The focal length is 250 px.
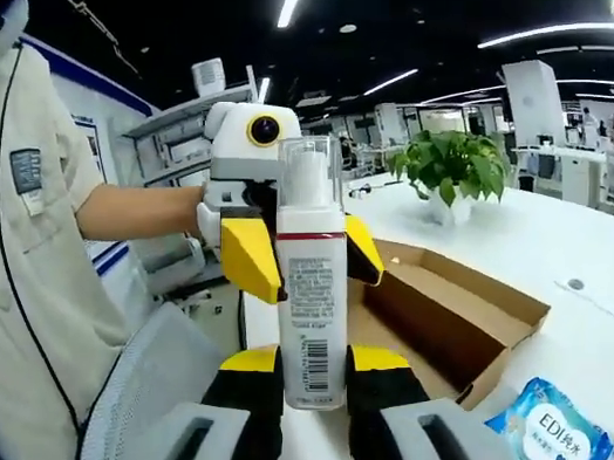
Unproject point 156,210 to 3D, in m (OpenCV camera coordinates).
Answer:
(-0.185, -0.026, 0.263)

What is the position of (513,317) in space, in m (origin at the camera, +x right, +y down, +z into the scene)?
(0.315, 0.132, 0.259)

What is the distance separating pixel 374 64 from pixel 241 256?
510.7 centimetres

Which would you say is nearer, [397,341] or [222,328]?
[397,341]

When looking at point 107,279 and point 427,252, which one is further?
point 107,279

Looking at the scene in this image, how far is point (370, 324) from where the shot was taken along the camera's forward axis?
0.375 meters

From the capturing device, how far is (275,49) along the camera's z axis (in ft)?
9.453

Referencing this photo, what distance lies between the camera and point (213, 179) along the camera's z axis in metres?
0.177

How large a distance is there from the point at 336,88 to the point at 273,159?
5.841 metres

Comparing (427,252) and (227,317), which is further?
(227,317)

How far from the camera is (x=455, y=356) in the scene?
23.1 cm

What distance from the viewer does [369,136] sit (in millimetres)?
6045

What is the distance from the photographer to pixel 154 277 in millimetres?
1754

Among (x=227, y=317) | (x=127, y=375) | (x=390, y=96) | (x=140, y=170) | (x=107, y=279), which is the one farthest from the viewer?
(x=390, y=96)

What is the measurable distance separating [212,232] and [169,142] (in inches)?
154.58

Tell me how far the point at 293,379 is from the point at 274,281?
0.044 meters

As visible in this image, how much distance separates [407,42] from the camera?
115.42 inches

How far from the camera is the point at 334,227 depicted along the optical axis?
0.315 ft

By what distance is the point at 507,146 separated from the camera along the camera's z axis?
3726 millimetres

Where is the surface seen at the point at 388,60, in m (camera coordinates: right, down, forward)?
(1.493, -3.224, 3.662)

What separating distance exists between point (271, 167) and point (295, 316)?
0.420 feet

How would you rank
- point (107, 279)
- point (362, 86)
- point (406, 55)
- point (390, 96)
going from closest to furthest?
point (107, 279), point (406, 55), point (362, 86), point (390, 96)

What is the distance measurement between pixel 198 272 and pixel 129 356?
1.677 m
